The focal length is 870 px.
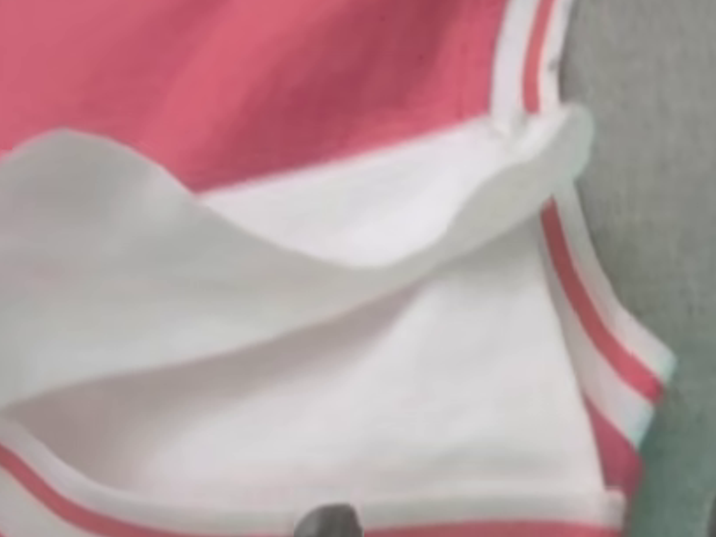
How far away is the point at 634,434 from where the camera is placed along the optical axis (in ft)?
0.402

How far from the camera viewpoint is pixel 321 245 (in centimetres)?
15.0

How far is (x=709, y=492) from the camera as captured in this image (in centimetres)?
12.1

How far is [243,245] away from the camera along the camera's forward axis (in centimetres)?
14.5

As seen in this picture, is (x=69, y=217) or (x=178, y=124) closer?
(x=69, y=217)

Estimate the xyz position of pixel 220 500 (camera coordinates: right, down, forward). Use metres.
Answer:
(-0.021, 0.035, 0.133)

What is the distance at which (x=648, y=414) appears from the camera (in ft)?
0.412

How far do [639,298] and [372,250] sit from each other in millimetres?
47

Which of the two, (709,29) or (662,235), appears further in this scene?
(709,29)

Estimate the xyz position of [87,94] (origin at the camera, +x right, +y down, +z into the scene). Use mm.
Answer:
(-64, -40, 238)

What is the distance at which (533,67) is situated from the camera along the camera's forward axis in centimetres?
19.4

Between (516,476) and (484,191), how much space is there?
45 millimetres

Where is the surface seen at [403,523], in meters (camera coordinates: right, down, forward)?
(0.006, 0.035, 0.118)

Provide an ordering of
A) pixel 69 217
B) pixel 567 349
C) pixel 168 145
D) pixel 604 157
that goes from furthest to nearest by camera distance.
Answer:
pixel 168 145 → pixel 604 157 → pixel 69 217 → pixel 567 349

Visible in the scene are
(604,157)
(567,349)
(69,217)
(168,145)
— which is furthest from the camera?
(168,145)

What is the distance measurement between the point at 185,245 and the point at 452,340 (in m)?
0.045

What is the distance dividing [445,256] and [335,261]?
1.7 cm

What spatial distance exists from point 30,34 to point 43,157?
0.141 m

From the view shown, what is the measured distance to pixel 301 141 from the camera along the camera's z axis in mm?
193

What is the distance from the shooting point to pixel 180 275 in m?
0.146

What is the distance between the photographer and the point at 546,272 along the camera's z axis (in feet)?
0.452

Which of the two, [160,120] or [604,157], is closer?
[604,157]

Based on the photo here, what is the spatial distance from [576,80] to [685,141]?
0.032 meters
